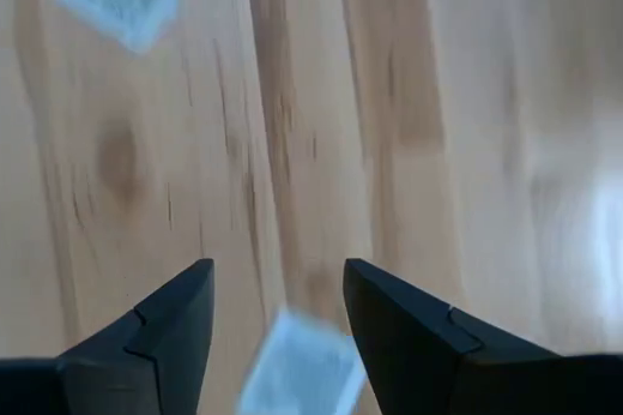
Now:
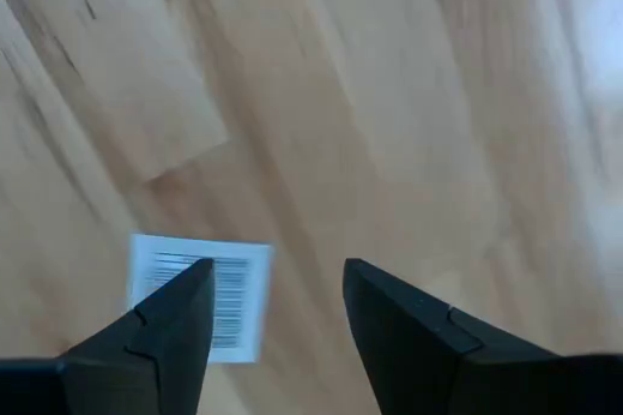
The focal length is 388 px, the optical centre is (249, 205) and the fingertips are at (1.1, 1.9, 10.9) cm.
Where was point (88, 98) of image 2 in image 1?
[288, 198]
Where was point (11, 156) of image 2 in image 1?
[220, 220]
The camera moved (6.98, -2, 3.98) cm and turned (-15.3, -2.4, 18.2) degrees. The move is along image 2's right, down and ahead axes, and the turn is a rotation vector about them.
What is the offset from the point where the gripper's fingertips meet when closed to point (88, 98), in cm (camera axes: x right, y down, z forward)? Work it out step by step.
Match in image 1: (288, 198)
Lens distortion: small
With the camera's turn undone = (288, 198) rotated by (15.3, 2.4, -18.2) degrees = (285, 77)
Disparity in x = 285 - 88 = 197 px
Pixels from centre = 285 - 249 = 36 px
Depth = (focal length · move right - pixels from centre · move ahead) / disparity = (388 · 6.98 - 36 · 3.98) / 197 = (2708.24 - 143.28) / 197 = 2564.96 / 197 = 13.0 cm
Right of the camera = (x - centre x) · depth / focal length = (88 - 249) · 13.0 / 388 = -5.4 cm
Down from the camera = (y - centre y) · depth / focal length = (98 - 205) · 13.0 / 388 = -3.6 cm
From the fingertips = (right, down, depth) - fingertips = (-5.4, -3.6, 13.0) - (1.1, 1.9, 10.9) = (-6.5, -5.5, 2.1) cm
Between the fingers? no
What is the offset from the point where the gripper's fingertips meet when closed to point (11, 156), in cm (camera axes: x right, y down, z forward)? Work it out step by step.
Match in image 1: (220, 220)
Lens distortion: small
With the camera's turn undone = (220, 220) rotated by (15.3, 2.4, -18.2) degrees = (225, 123)
Disparity in x = 225 - 11 = 214 px
Pixels from centre = 225 - 249 = -24 px
Depth = (focal length · move right - pixels from centre · move ahead) / disparity = (388 · 6.98 - (-24) · 3.98) / 214 = (2708.24 - (-95.52)) / 214 = 2803.76 / 214 = 13.1 cm
Right of the camera = (x - centre x) · depth / focal length = (11 - 249) · 13.1 / 388 = -8.0 cm
Down from the camera = (y - centre y) · depth / focal length = (156 - 205) · 13.1 / 388 = -1.7 cm
From the fingertips = (right, down, depth) - fingertips = (-8.0, -1.7, 13.1) - (1.1, 1.9, 10.9) = (-9.1, -3.6, 2.2) cm
Between the fingers? no
